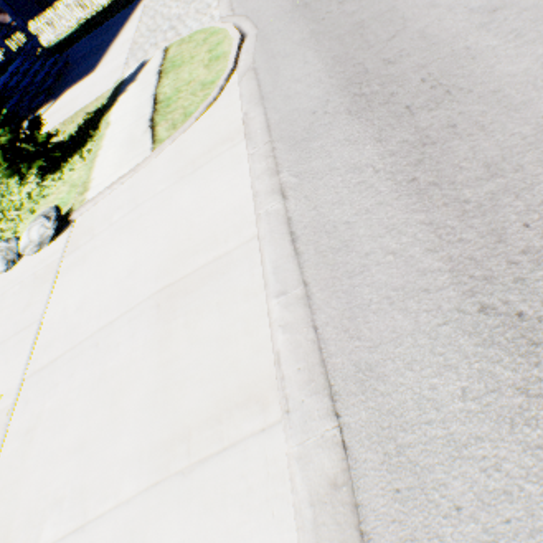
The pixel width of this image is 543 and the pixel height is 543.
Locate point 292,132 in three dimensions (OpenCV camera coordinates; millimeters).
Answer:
(276, -1758, 6416)

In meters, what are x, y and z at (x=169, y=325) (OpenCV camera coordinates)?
(-0.97, 0.48, 5.37)

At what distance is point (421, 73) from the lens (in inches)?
220

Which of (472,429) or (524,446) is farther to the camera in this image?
(472,429)

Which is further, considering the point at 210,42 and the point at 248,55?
the point at 210,42

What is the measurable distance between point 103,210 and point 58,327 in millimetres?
2221

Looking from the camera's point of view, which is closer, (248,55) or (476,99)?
(476,99)

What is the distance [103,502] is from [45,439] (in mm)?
1329

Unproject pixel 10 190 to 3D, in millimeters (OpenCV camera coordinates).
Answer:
(-5786, -1905, 12168)

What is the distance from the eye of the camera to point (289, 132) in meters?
6.46

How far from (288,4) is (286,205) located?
6336 millimetres

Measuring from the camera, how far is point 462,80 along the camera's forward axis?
5.09 metres

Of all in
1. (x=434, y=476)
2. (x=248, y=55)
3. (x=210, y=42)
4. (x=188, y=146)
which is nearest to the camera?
(x=434, y=476)

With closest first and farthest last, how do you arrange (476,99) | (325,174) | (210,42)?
(476,99)
(325,174)
(210,42)

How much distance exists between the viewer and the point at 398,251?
4.25 m

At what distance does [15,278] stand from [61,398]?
3.61 meters

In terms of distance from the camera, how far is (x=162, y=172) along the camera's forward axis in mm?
7878

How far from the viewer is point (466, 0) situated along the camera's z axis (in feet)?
19.8

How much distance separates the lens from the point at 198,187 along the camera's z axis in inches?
273

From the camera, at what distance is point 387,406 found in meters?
3.54

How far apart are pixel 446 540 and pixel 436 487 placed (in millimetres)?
254

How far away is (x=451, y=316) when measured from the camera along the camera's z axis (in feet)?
11.9

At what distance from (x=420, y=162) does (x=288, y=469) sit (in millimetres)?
2803
